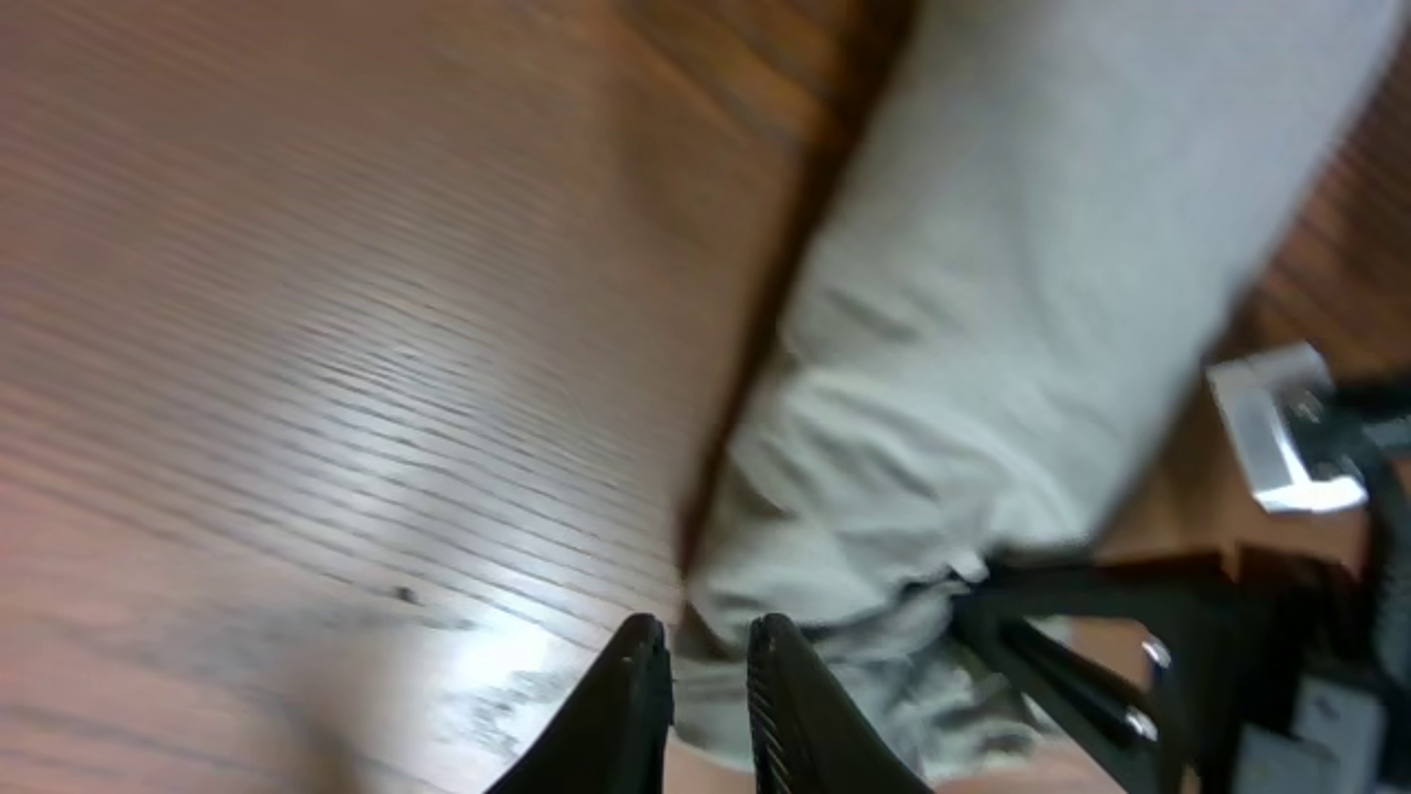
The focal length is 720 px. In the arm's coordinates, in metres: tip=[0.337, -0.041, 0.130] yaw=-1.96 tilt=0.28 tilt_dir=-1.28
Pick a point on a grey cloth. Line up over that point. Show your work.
Grey cloth: at (1105, 133)
Going straight down, the gripper lands at: (610, 382)
Offset right in the image: about 0.143 m
Offset up in the image: about 0.077 m
Image right, in the arm's axes = (cos(yaw), sin(yaw)) = (cos(-1.96), sin(-1.96)) = (-0.379, -0.925)
Image up, in the arm's axes = (-sin(yaw), cos(yaw)) = (0.925, -0.379)
Move = offset right * image right + offset up * image up = 0.143 * (-0.379, -0.925) + 0.077 * (0.925, -0.379) = (0.017, -0.161) m
Target = tip + move = (0.337, -0.041) + (0.017, -0.161) = (0.354, -0.202) m
Distance to move = sqrt(0.017^2 + (-0.161)^2) = 0.162 m
Lined up before the move (within 0.02 m)? 0.162 >= 0.02, so no
